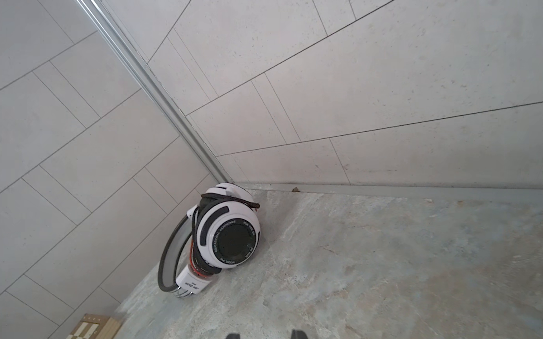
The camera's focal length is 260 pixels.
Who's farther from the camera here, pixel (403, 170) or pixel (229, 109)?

That would be pixel (229, 109).

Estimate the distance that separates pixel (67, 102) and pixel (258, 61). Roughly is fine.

roughly 44 centimetres

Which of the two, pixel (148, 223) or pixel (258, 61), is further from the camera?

The farther one is pixel (148, 223).

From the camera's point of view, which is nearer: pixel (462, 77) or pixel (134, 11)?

Looks like pixel (462, 77).

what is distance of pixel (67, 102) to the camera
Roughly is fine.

Its depth is about 56 centimetres.

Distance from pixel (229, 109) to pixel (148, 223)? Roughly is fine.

I'd say 34 centimetres.

